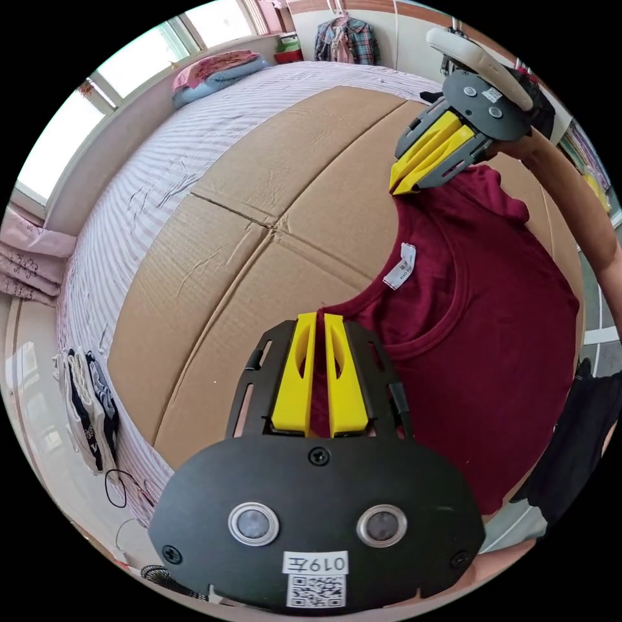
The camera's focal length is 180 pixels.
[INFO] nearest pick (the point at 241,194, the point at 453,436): point at 453,436
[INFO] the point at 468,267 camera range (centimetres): 18.5
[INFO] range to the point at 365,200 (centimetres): 22.7
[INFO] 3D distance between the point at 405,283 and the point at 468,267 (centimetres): 9.9
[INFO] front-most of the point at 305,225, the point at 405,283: point at 405,283
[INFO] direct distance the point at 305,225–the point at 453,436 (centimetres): 34.6
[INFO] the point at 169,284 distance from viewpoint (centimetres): 25.6
